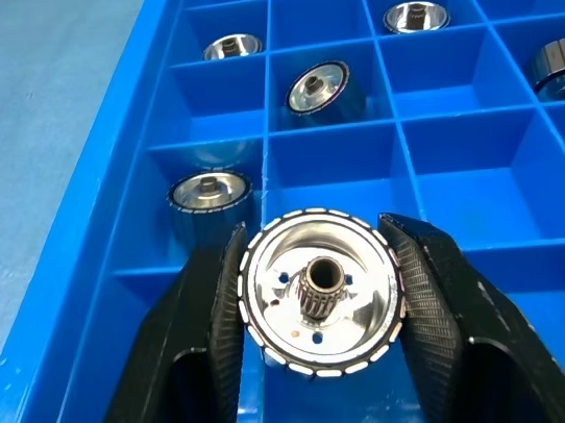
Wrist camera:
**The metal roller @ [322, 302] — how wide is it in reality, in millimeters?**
35 mm

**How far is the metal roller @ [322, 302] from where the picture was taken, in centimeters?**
8.2 cm

